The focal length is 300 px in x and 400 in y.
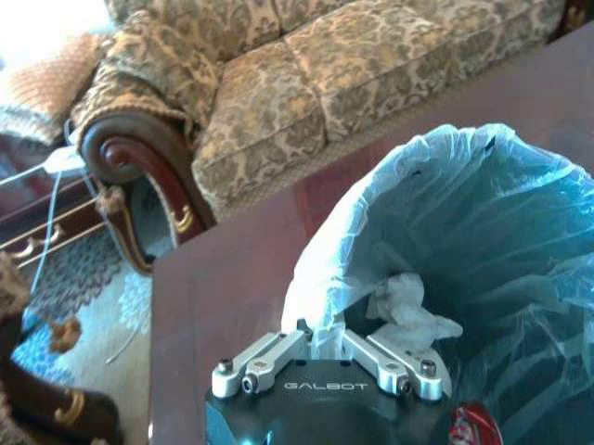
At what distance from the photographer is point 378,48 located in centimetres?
116.9

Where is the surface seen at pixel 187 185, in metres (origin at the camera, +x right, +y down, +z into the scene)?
(-0.439, -0.113, 1.171)

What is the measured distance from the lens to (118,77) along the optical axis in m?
1.07

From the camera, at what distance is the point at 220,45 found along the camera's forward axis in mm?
1440

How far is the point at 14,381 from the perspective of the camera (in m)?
0.71

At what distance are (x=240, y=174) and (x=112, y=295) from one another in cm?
87.2

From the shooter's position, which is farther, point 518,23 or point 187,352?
point 518,23

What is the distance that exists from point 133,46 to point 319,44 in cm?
73.1

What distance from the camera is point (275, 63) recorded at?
1.33m

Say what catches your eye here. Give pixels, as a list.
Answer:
- red scrap (473, 425)
- white tissue (407, 311)

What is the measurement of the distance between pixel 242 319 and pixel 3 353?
0.57 meters

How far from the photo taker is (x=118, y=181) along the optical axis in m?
1.09

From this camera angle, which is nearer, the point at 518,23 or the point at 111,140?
the point at 111,140

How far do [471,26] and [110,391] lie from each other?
1.80 meters

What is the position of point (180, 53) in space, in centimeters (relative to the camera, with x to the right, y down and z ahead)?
(-47.4, -50.6, 118.4)

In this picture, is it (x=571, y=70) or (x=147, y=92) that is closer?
(x=571, y=70)

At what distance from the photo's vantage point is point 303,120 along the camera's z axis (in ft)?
3.71

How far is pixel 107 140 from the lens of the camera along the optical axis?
3.298 feet
